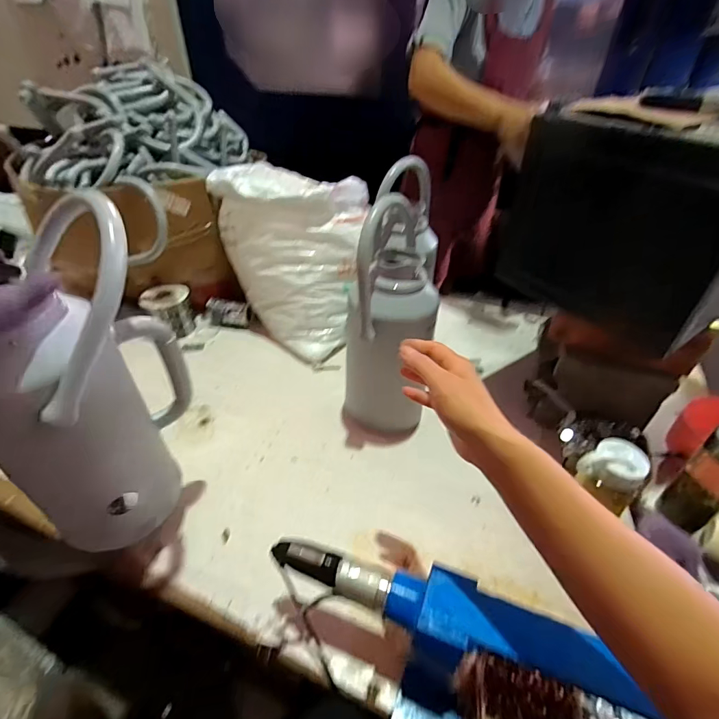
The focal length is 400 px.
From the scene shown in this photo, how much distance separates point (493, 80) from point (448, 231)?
1.392 feet

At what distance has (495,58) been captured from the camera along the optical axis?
1.078 metres

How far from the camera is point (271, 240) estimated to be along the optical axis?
925 mm

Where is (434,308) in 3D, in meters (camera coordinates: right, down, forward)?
(0.127, -0.084, 0.674)

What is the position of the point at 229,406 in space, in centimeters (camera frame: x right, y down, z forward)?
(-27.9, 10.3, 86.5)

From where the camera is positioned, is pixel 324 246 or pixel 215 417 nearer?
pixel 215 417

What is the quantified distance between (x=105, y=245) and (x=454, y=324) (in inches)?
34.70

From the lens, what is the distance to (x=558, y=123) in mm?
585

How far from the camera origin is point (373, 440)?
2.662ft

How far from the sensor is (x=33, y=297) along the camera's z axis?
37.1 cm

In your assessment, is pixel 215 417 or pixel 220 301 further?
pixel 220 301

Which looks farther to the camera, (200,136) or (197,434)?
(200,136)

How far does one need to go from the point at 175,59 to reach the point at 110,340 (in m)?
1.875

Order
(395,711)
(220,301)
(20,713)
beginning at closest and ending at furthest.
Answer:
(395,711), (20,713), (220,301)

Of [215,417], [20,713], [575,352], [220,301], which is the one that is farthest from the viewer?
[220,301]

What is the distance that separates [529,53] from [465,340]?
822mm

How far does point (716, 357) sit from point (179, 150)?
4.541ft

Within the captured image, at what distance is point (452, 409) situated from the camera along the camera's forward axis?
35.0cm

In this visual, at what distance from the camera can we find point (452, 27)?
3.182 feet

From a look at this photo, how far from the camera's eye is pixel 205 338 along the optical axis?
106.4cm

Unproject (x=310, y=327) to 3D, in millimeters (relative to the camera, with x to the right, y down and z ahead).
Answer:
(-121, -78, 987)

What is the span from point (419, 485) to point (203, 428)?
445 mm

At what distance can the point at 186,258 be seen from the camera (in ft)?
3.474
